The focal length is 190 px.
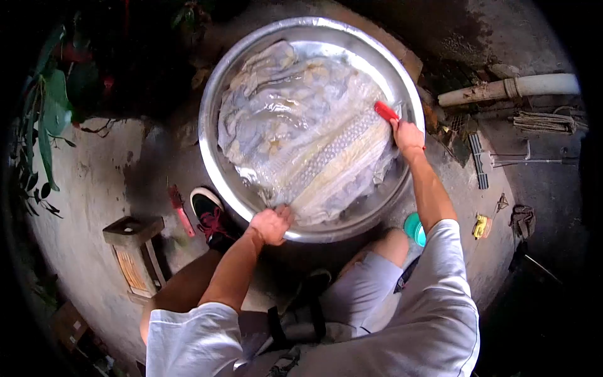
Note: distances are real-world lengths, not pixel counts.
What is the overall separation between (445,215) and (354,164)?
324mm

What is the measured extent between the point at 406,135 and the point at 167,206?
2.758ft

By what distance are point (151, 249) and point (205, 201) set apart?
1.044 ft

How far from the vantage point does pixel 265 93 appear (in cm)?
51.3

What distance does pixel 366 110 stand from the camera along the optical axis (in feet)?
1.849

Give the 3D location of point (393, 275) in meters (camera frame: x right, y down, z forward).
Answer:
(0.278, 0.281, 0.478)

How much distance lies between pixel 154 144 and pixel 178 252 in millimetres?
447

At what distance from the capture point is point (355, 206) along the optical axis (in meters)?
0.616

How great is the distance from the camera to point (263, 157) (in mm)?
543

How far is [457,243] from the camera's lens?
0.237 meters

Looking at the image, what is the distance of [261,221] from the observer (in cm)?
45.4

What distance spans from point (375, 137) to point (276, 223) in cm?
40.0

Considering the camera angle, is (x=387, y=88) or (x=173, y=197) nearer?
(x=387, y=88)

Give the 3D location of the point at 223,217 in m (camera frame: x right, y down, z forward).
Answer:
(-0.265, 0.121, 0.616)

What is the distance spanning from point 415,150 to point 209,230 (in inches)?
25.10

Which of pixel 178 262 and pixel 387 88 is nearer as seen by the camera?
pixel 387 88

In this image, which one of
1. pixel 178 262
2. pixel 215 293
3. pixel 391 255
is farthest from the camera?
pixel 178 262

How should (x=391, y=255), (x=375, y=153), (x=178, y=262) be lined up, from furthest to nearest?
(x=178, y=262) → (x=375, y=153) → (x=391, y=255)

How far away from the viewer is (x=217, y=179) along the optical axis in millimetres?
452

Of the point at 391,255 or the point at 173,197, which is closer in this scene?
the point at 391,255

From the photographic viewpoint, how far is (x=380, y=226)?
651 mm

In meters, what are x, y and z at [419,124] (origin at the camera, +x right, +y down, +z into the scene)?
(0.376, -0.181, 0.509)

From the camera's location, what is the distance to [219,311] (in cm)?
20.7
